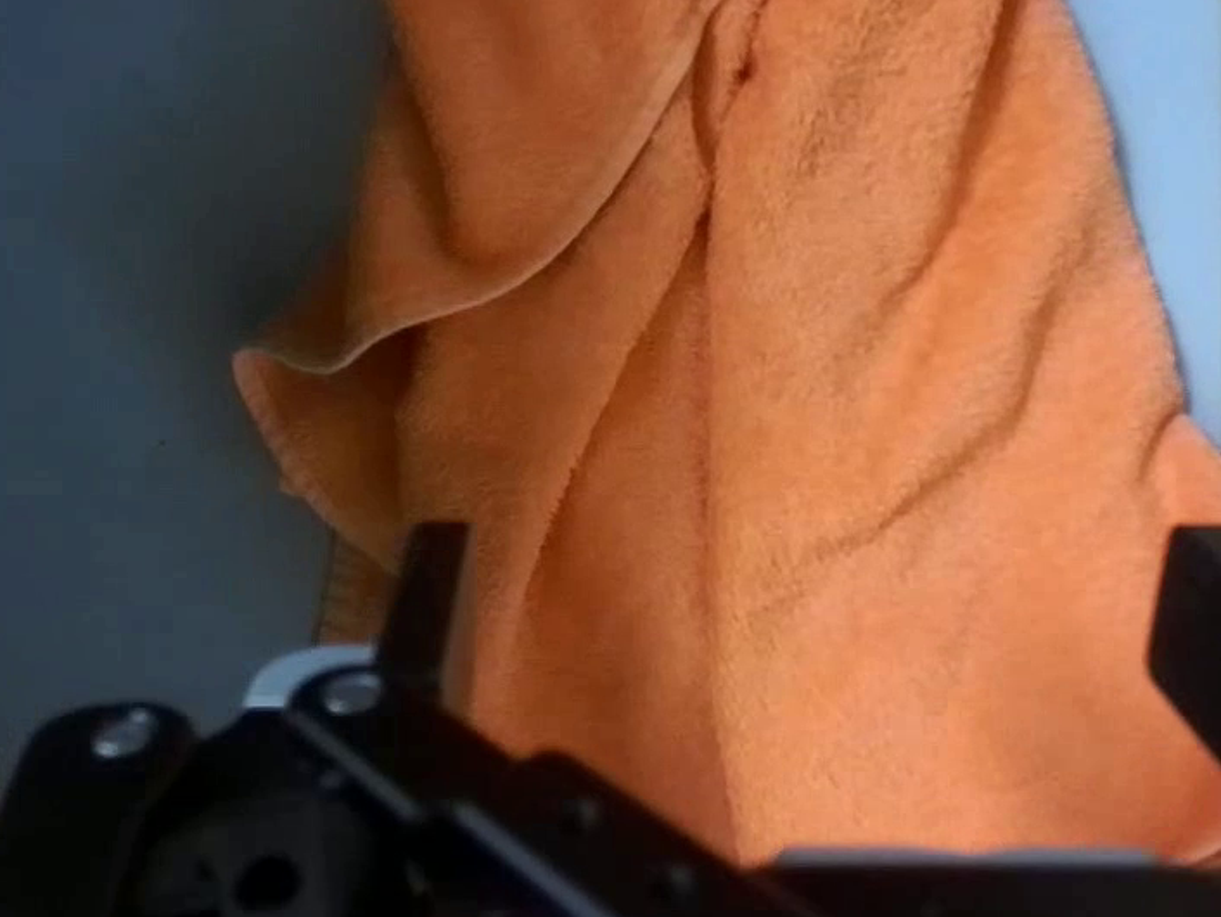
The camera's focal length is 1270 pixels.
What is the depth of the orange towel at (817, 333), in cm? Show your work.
Actual span ≈ 25.4 cm
Edge pixels: (274, 333), (1168, 333)
Span in the image = 1168 − 274 = 894 px
Distance = focal length × actual span / span in the image = 1270 × 25.4 / 894 = 36.1 cm
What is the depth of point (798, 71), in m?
0.313
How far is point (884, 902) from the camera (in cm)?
9.2
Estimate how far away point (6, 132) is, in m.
0.380
